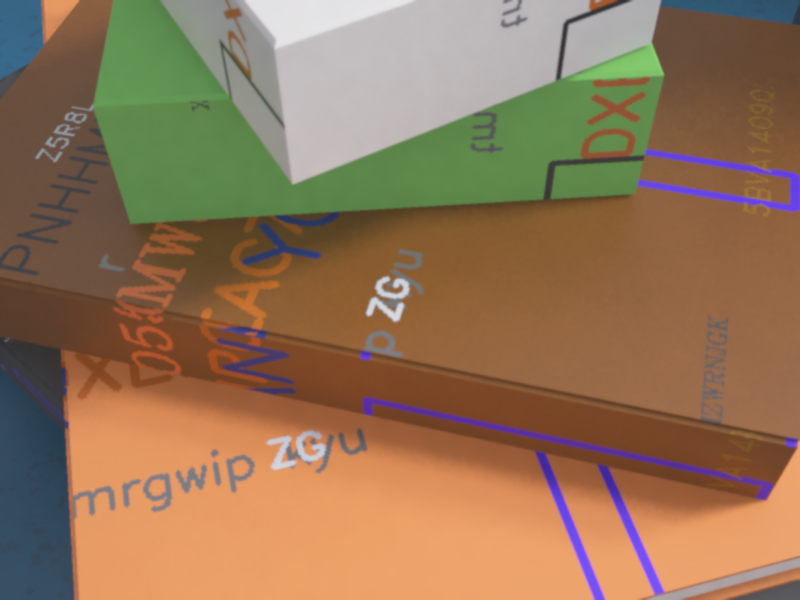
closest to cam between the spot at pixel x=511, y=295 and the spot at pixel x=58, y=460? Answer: The spot at pixel x=511, y=295
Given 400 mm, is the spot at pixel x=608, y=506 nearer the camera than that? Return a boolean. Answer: True
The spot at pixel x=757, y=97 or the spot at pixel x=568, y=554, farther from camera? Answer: The spot at pixel x=757, y=97
